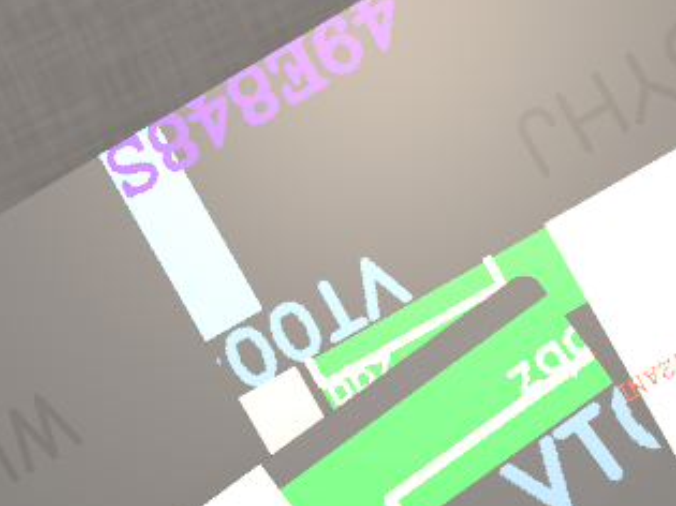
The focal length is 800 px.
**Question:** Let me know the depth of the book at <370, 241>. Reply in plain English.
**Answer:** I'd say 139 millimeters.

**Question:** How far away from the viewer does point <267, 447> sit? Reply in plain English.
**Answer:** Around 137 millimeters.

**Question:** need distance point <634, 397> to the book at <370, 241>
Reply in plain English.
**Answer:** Around 53 millimeters.

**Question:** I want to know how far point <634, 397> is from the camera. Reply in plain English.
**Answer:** I'd say 138 millimeters.

